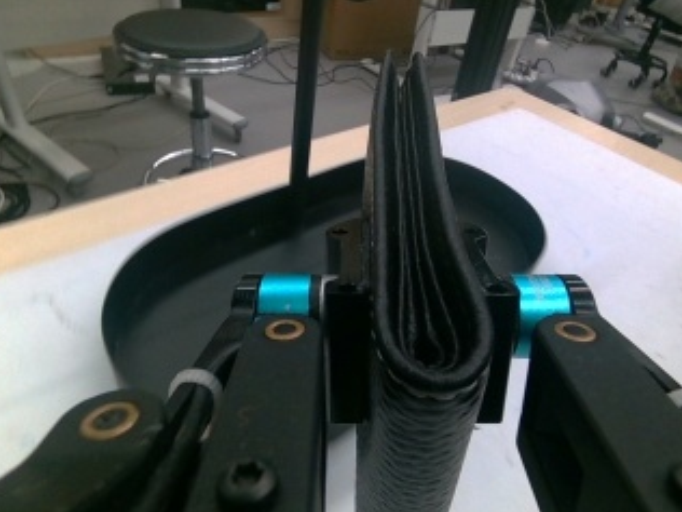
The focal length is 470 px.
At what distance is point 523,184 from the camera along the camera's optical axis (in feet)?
1.41

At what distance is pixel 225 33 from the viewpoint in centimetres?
102.5

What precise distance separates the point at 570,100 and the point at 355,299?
6.415ft

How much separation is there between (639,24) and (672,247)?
417.4cm

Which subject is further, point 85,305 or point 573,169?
point 573,169

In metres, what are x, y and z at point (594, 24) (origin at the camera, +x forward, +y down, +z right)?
(3.667, -1.864, 2.048)

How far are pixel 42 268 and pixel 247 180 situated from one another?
0.559 feet

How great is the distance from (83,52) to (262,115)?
0.88m

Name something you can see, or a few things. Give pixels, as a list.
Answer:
- wallet (426,320)

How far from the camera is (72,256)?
0.962ft

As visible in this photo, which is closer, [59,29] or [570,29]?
[59,29]

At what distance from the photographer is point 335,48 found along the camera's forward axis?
2469 mm

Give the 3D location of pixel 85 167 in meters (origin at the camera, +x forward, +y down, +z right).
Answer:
(1.357, -0.251, -0.726)

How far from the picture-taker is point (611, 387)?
0.199 ft

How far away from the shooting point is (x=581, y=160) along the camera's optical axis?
1.577 ft

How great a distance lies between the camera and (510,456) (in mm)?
223

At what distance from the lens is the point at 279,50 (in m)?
2.49
